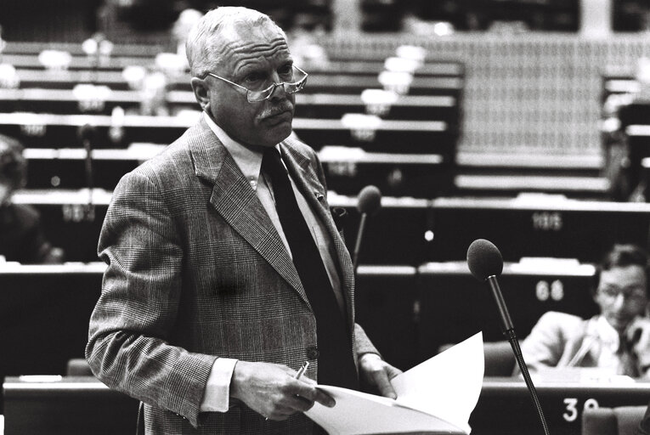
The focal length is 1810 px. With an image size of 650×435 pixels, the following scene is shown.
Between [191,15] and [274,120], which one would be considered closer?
[274,120]

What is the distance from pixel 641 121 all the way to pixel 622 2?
5219 millimetres

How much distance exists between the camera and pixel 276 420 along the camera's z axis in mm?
2721

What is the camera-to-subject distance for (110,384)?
105 inches

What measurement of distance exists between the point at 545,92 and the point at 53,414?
14.4 metres

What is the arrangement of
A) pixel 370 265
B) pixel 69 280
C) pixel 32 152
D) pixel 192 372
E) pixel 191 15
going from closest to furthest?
1. pixel 192 372
2. pixel 69 280
3. pixel 370 265
4. pixel 32 152
5. pixel 191 15

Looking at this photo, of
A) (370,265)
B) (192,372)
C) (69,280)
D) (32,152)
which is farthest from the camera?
(32,152)

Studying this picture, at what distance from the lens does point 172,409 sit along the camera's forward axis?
2.57m

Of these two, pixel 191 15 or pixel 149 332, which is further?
pixel 191 15

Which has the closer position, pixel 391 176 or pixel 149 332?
pixel 149 332

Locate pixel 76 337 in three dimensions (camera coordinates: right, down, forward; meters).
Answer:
(-0.87, 0.42, 6.32)

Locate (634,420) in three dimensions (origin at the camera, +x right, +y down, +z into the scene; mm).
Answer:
(682, 447, 3996)

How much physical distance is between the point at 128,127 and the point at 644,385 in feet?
27.9

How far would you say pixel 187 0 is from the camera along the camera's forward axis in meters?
20.5

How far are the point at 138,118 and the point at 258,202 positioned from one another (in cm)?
994

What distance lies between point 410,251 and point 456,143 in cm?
688

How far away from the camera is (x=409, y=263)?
27.0 feet

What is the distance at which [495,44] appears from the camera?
1842 cm

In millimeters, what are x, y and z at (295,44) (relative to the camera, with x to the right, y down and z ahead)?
(-287, -1669, 17484)

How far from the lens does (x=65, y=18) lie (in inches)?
885

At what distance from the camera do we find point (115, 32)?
19.9 meters

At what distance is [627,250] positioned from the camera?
21.3 feet

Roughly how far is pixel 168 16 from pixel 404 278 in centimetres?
1399
